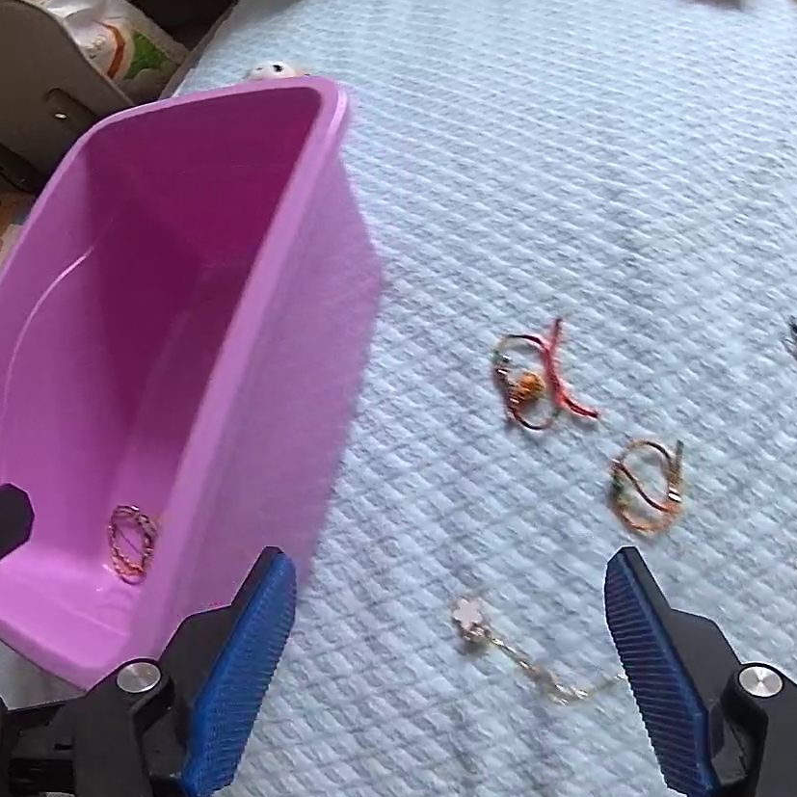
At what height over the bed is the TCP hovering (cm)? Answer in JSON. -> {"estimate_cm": 25.2}
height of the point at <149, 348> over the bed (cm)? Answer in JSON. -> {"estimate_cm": 1.9}
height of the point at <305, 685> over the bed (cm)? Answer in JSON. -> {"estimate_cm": 0.0}
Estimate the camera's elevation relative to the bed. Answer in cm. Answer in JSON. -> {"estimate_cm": 38.4}
